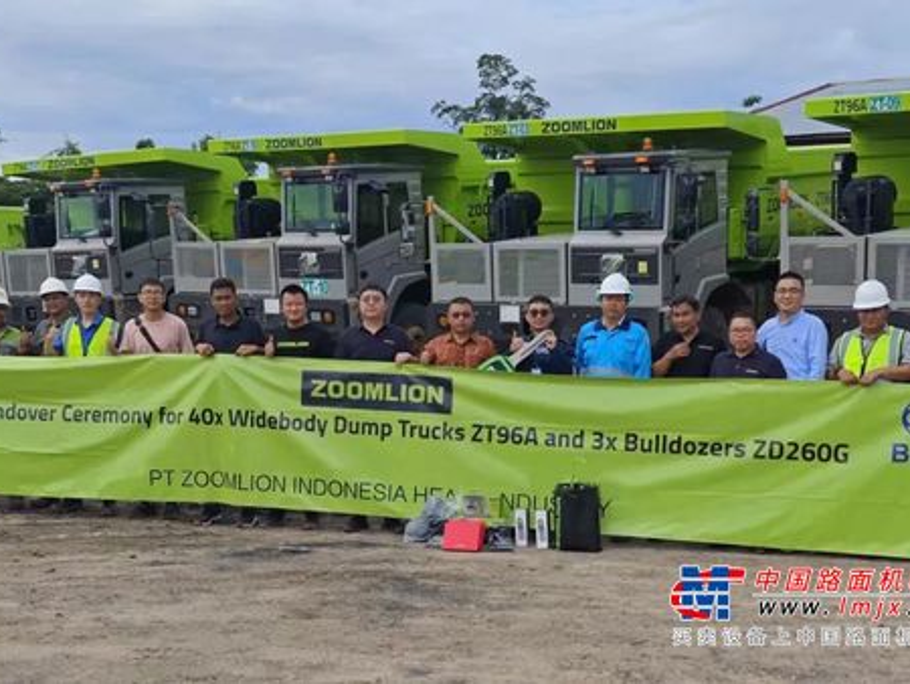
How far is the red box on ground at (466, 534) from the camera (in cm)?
707.4
